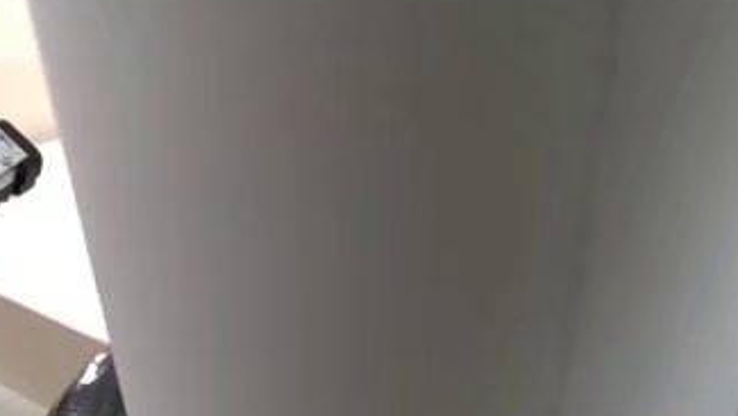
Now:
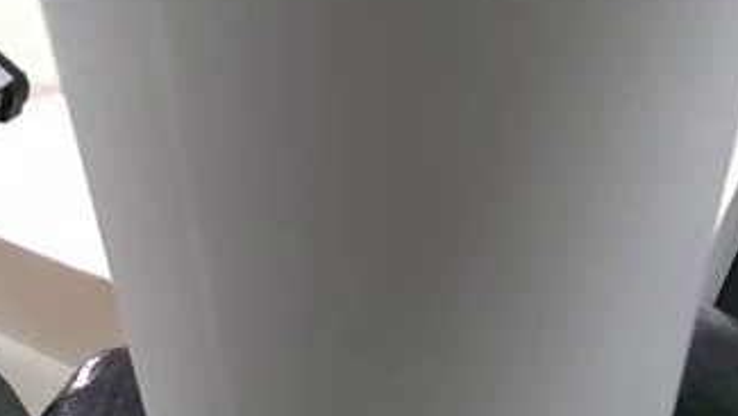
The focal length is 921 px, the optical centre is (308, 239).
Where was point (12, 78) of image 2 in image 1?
[26, 155]
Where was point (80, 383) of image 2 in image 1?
on the gripper
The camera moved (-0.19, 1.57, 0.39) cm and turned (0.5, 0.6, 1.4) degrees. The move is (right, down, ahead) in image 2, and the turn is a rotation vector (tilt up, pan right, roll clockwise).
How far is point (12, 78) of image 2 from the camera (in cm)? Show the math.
In image 1: (26, 155)
Lens distortion: small
Without the rotation = (26, 155) rotated by (-0.5, -0.6, -1.4) degrees = (14, 170)
Parallax in y = 170 − 78 = 92 px
Pixels from centre = 170 − 239 = -69 px
Depth = (focal length × move down − pixels from centre × move ahead) / parallax = (921 × 1.57 − (-69) × 0.39) / 92 = (1445.97 − (-26.91)) / 92 = 1472.88 / 92 = 16.0 cm
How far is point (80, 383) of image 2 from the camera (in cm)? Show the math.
In image 1: it moves with the camera, so can't triangulate
Depth ≈ 7.2 cm
